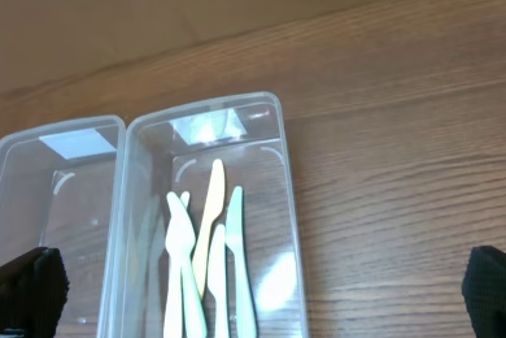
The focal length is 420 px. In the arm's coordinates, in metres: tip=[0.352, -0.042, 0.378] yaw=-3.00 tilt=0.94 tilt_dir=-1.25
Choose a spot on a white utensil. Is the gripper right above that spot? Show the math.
White utensil: at (244, 308)
Spot straight below the gripper: (352, 320)
Error right in the picture ~ -0.113 m
Error up in the picture ~ 0.012 m
Picture right, in the arm's axes = (cos(yaw), sin(yaw)) = (cos(-3.00), sin(-3.00)) = (-0.990, -0.141)
Picture up, in the arm's axes = (-sin(yaw), cos(yaw)) = (0.141, -0.990)
Move = error right * picture right + error up * picture up = -0.113 * (-0.990, -0.141) + 0.012 * (0.141, -0.990) = (0.114, 0.004) m
Target = tip + move = (0.352, -0.042) + (0.114, 0.004) = (0.466, -0.038) m
Distance to move = sqrt(0.114**2 + 0.004**2) = 0.114 m
Lined up (within 0.02 m)? 0.114 >= 0.02, so no
